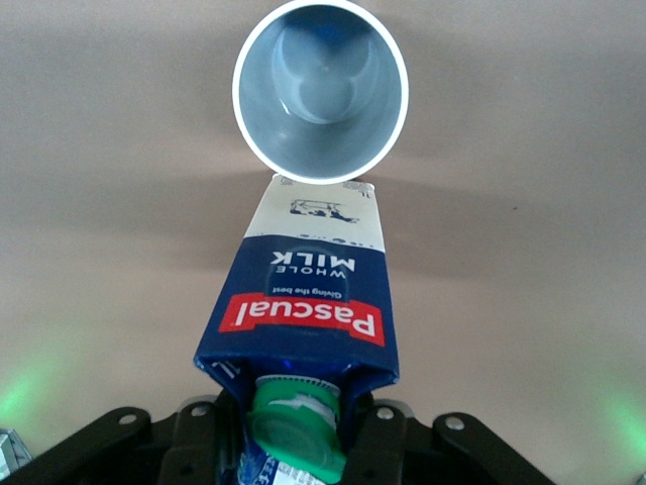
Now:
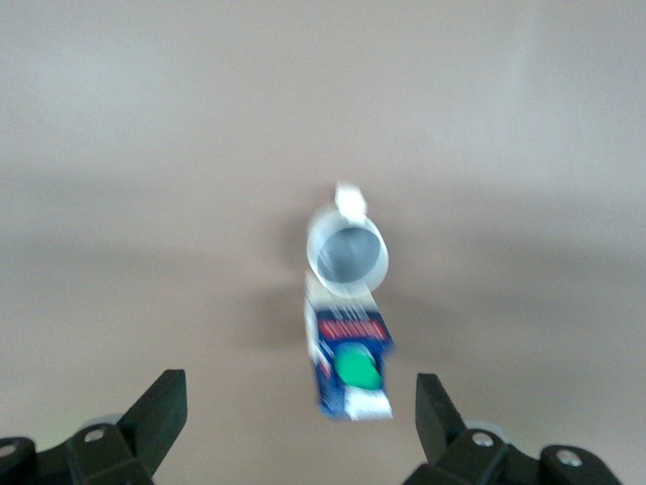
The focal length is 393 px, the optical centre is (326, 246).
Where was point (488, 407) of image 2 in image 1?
[580, 345]
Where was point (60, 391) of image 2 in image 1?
out of view
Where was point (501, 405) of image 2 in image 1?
[602, 342]
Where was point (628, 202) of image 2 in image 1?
out of view
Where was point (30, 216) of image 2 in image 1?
out of view
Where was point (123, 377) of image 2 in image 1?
[50, 314]
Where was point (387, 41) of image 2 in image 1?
out of view
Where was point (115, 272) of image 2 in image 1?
out of view
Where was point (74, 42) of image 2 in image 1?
out of view
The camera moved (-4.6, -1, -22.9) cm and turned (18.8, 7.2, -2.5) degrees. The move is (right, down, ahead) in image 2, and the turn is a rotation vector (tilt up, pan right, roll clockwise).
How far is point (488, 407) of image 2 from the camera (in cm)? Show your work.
Match in image 1: (580, 345)
Lens distortion: small
With the camera's turn undone = (580, 345) rotated by (-18.8, -7.2, 2.5) degrees = (539, 498)
Disparity in y = 498 − 407 = 91 px
Pixels from centre = 498 − 246 = 252 px
Depth = (focal length × move down − pixels from centre × move ahead) ÷ disparity = (393 × (-1) − 252 × (-22.9)) ÷ 91 = (-393 − (-5770.8)) ÷ 91 = 5377.8 ÷ 91 = 59.1 cm
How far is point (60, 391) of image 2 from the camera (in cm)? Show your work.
Match in image 1: out of view, so can't triangulate
Estimated depth ≈ 54.0 cm
